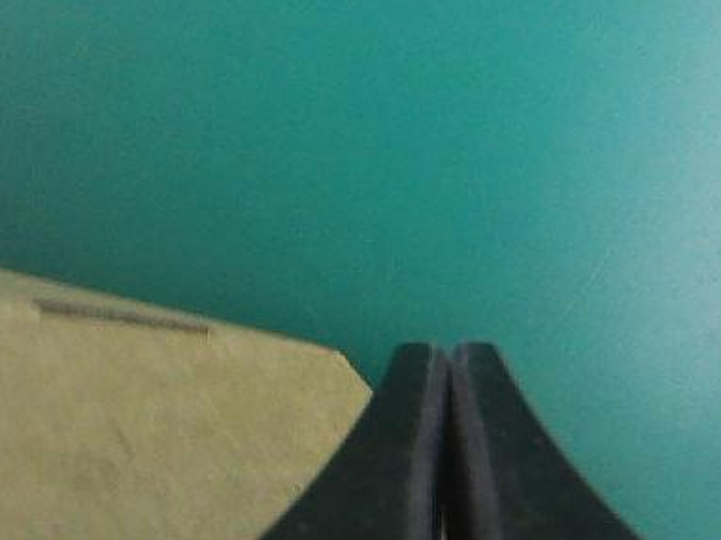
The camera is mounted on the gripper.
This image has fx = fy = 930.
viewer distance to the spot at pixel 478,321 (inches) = 12
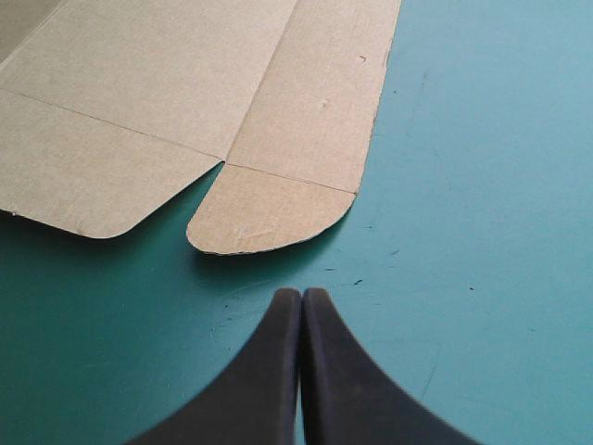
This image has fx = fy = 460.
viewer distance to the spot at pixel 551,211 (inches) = 12
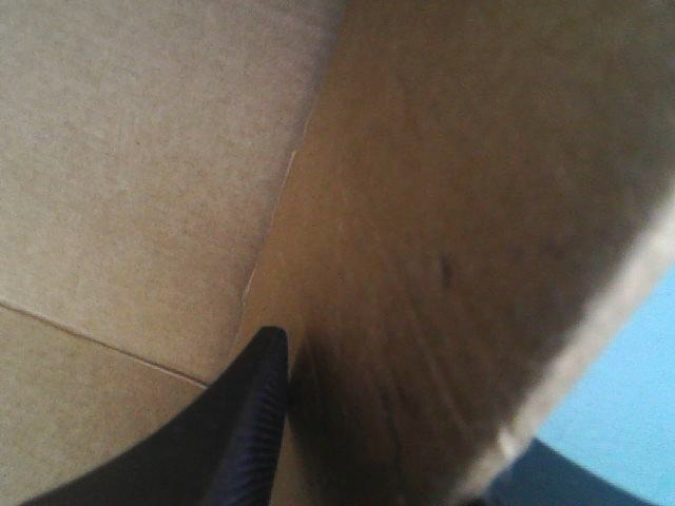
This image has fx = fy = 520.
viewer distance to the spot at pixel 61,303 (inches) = 8
